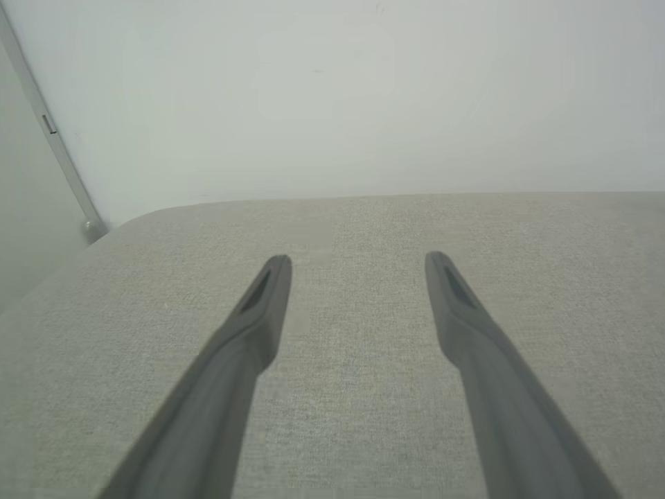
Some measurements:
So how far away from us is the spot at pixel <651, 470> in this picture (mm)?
about 160 mm
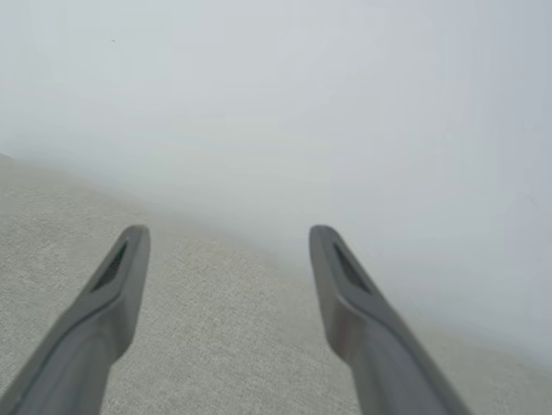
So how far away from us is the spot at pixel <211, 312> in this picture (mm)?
about 353 mm
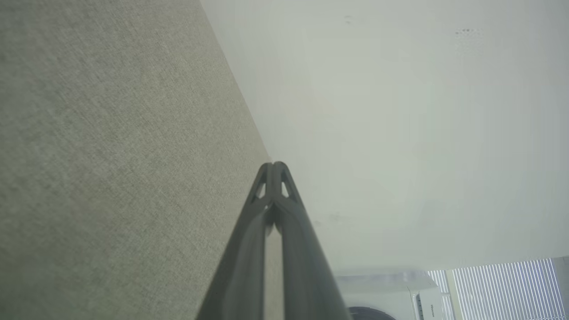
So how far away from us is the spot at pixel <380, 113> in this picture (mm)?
about 630 mm
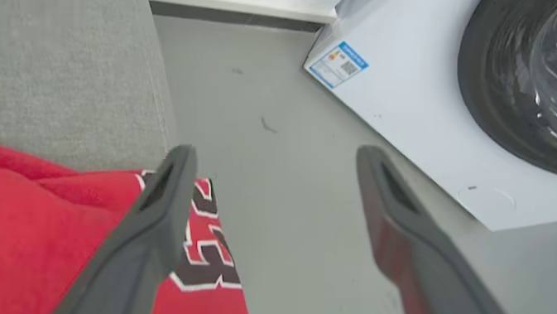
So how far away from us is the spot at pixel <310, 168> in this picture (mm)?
about 793 mm
